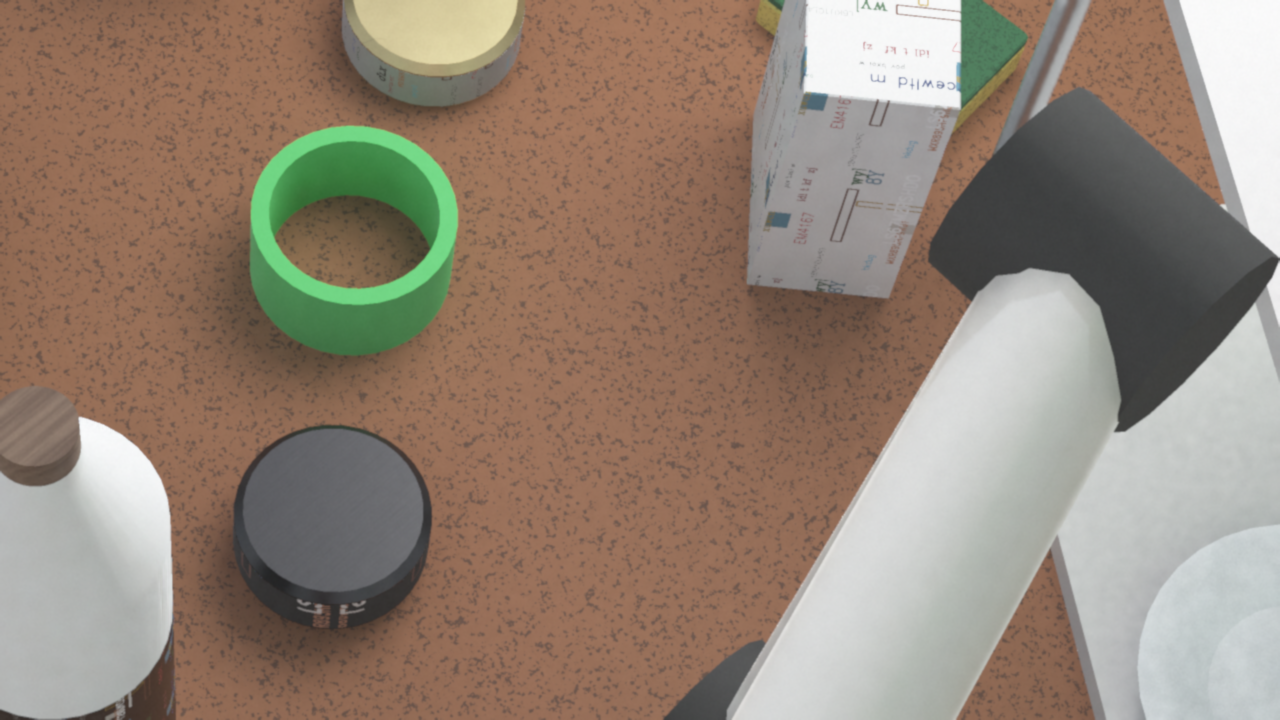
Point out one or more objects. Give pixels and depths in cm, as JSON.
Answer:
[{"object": "box", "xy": [849, 140], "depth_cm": 138.2}]

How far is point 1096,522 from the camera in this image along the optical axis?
1445mm

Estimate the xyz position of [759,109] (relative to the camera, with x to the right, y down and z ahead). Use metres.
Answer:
(0.056, -0.118, 1.517)

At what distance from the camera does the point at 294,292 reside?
55.89 inches

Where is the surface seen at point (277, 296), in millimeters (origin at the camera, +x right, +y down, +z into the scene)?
(-161, -28, 1435)

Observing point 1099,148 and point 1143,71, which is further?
point 1143,71

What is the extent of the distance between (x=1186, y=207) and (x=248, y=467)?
574 mm

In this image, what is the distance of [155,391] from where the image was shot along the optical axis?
143.7 cm

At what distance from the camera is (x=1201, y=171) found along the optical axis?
155.6cm

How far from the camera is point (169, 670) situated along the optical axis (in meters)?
1.247

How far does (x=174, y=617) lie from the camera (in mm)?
1388

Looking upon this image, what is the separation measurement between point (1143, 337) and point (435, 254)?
568 millimetres

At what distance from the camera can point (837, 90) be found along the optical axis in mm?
1353

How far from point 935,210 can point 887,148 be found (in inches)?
5.79

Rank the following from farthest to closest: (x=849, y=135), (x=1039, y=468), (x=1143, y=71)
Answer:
(x=1143, y=71) → (x=849, y=135) → (x=1039, y=468)

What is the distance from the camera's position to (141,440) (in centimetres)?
142.5

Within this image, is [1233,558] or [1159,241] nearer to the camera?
[1159,241]

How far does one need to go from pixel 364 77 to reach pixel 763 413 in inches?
9.79
